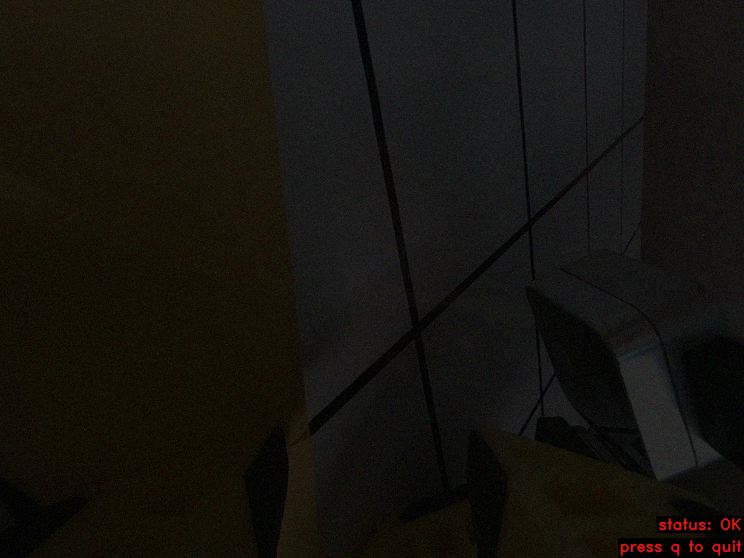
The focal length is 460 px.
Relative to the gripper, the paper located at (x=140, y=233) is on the left.
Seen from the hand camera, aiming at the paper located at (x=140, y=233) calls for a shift up.
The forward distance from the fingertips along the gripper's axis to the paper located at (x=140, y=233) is 9 millimetres.
